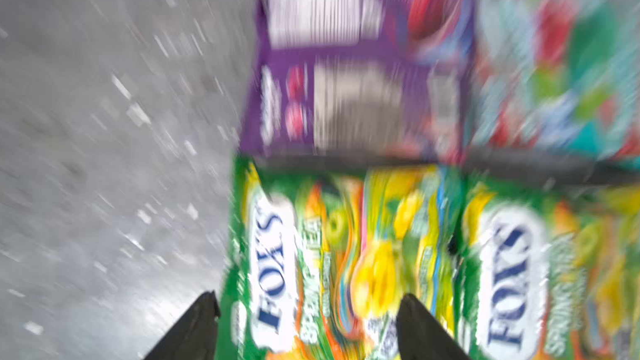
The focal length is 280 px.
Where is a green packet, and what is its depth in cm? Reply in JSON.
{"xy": [340, 241], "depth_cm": 17.1}
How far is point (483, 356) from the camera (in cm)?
17.9
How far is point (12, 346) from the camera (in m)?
0.205
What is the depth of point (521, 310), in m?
0.176
